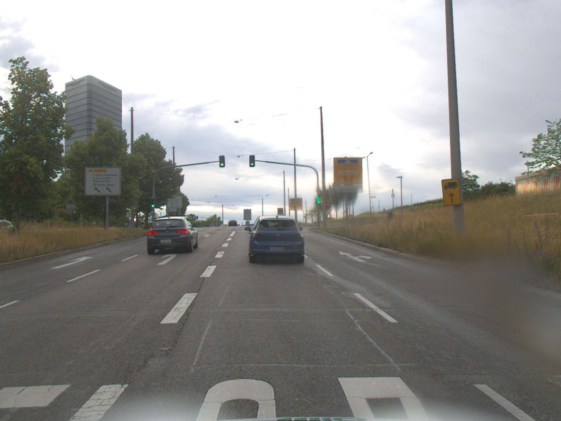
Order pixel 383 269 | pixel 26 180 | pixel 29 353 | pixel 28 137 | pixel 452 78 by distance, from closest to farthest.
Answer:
pixel 29 353
pixel 383 269
pixel 452 78
pixel 26 180
pixel 28 137

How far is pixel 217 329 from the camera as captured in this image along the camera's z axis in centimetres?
760

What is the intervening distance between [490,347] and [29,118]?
2473 cm

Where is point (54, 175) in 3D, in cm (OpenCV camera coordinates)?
(-1049, -153, 2650)

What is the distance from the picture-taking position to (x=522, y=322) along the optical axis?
806cm

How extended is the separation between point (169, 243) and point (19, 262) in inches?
202

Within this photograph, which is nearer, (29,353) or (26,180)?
(29,353)

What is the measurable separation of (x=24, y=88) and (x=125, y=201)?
17482 mm

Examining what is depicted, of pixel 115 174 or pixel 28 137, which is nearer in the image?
pixel 28 137

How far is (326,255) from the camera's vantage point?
20.4 metres

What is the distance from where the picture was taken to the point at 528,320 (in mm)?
8284

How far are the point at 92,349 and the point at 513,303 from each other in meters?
6.92

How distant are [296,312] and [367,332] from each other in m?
1.77

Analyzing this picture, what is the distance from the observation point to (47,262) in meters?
20.5

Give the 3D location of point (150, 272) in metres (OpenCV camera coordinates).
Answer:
(-3.55, 1.63, 15.60)

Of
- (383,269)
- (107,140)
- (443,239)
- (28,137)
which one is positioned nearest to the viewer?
(383,269)

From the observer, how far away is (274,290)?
448 inches

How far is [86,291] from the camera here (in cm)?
1224

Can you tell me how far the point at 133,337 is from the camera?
731cm

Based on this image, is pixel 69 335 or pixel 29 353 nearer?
pixel 29 353

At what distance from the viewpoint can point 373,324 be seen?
7.96m

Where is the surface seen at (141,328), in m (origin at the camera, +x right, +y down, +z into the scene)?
(-1.90, 1.54, 7.79)

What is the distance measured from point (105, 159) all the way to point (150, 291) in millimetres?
32957
